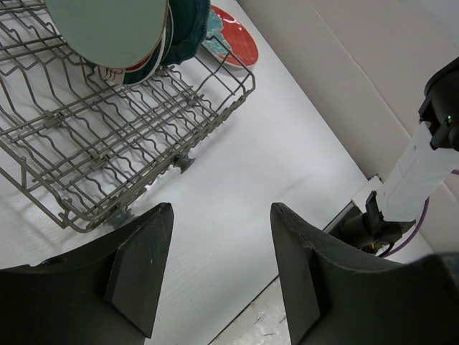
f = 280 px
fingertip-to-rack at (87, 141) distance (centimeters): 31.6
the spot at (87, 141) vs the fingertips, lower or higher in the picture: higher
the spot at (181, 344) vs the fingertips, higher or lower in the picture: lower
